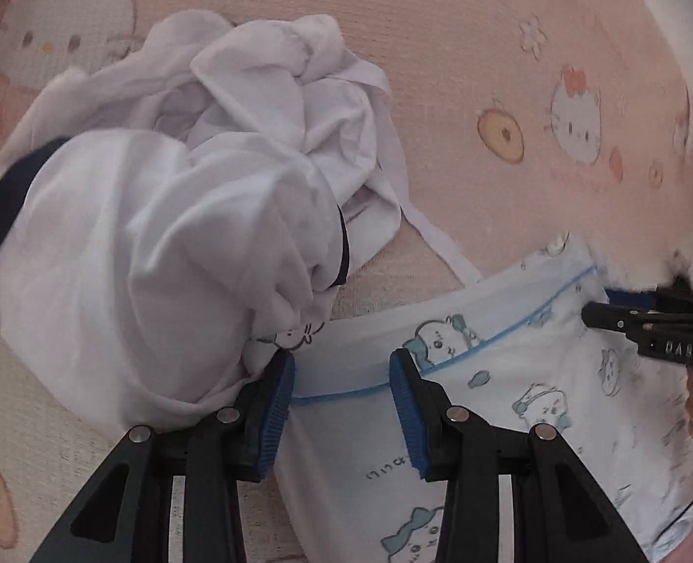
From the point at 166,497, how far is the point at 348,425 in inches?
3.48

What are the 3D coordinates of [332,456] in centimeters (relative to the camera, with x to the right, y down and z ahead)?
(-0.6, 7.9, 12.1)

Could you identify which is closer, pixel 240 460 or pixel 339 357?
pixel 240 460

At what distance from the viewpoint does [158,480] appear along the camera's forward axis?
0.191 feet

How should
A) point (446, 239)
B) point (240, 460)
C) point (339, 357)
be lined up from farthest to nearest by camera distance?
point (446, 239) > point (339, 357) > point (240, 460)

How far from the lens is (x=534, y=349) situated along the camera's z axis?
165 mm

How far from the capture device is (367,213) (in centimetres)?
16.9

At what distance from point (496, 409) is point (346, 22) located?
0.944ft

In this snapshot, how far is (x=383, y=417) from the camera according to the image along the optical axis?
5.21 inches

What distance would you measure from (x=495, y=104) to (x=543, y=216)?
0.400ft

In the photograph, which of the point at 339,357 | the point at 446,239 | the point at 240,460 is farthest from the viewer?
the point at 446,239

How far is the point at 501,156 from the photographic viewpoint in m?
0.241

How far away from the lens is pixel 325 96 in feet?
0.485

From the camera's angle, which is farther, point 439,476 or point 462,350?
point 462,350

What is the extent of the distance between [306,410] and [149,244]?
3.87 inches

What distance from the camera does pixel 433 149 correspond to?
215mm

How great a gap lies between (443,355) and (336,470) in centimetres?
7.8

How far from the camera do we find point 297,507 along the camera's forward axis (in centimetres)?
10.8

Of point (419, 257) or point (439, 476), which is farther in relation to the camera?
point (419, 257)

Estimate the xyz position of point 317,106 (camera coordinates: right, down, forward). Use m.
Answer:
(-0.015, -0.096, 0.147)

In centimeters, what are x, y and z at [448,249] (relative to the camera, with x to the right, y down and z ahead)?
(6.7, -2.0, 18.9)

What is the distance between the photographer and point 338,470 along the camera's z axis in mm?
119

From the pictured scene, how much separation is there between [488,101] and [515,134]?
1.82 inches
